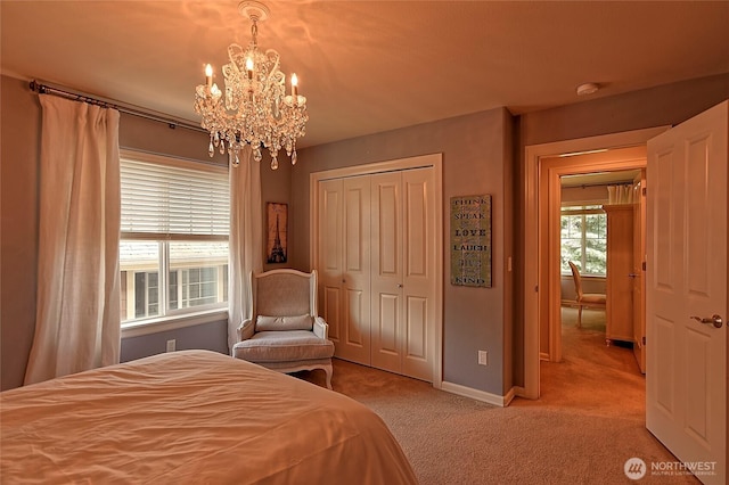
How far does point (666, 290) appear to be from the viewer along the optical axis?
2.38 m

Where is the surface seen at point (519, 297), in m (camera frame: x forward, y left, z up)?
(3.15, -1.36, -0.48)

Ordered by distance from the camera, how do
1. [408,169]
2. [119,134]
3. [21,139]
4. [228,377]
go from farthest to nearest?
[408,169]
[119,134]
[21,139]
[228,377]

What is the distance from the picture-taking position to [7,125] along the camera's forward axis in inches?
94.5

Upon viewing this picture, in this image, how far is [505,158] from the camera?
3002 millimetres

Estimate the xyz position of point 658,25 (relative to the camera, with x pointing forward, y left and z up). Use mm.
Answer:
(1854, -1516, 1117)

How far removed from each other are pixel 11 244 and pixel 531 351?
3965mm

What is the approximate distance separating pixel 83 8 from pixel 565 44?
8.29 ft

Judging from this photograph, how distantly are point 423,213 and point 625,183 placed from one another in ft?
17.8

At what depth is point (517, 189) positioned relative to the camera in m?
3.18

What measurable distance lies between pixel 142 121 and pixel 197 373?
244cm

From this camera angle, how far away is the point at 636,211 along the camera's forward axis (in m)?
4.29

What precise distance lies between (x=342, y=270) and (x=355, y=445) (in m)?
2.87

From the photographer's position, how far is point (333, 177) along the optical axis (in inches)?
161

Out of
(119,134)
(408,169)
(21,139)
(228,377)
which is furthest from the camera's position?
(408,169)

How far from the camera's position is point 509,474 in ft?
6.77

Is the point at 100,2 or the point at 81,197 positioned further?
the point at 81,197

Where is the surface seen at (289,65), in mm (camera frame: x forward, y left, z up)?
(2303, 477, 1132)

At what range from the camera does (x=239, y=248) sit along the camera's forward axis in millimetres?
3711

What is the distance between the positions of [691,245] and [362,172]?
272 cm

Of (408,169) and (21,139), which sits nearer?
(21,139)

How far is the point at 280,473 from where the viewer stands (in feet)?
3.42

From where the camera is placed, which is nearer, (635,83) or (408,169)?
(635,83)
